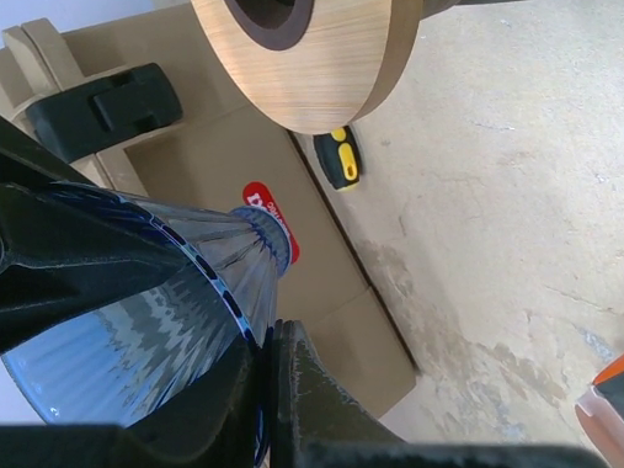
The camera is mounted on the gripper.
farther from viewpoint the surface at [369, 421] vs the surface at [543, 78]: The surface at [543, 78].
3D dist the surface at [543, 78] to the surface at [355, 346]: 28.6 cm.
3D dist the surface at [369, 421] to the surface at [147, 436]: 3.2 cm.
